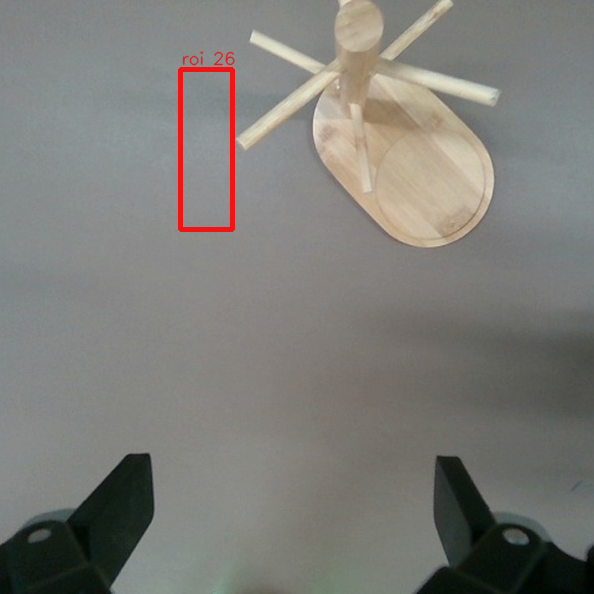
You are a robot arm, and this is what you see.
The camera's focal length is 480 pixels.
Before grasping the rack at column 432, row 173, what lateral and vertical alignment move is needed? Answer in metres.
Right: 0.128 meters, then up: 0.169 meters.

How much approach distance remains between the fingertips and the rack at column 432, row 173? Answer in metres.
0.370 meters.

